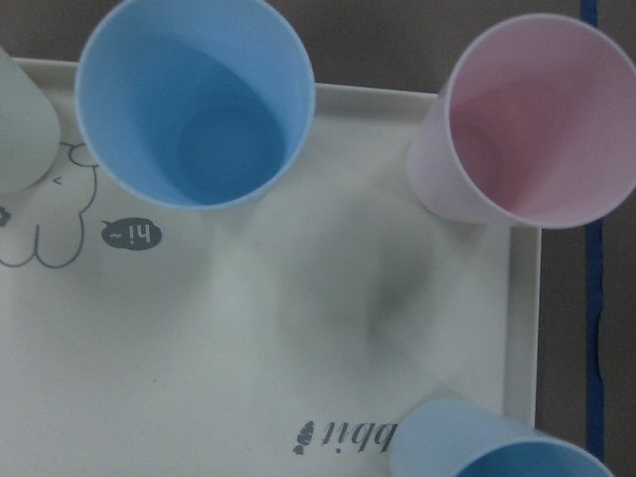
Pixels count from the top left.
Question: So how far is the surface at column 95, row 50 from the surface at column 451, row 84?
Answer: 11.8cm

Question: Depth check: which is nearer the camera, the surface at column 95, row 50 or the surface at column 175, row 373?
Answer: the surface at column 95, row 50

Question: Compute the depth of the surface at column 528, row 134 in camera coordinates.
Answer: 21.8cm

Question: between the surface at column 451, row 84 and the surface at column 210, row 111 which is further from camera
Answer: the surface at column 210, row 111

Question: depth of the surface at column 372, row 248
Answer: 23.4cm

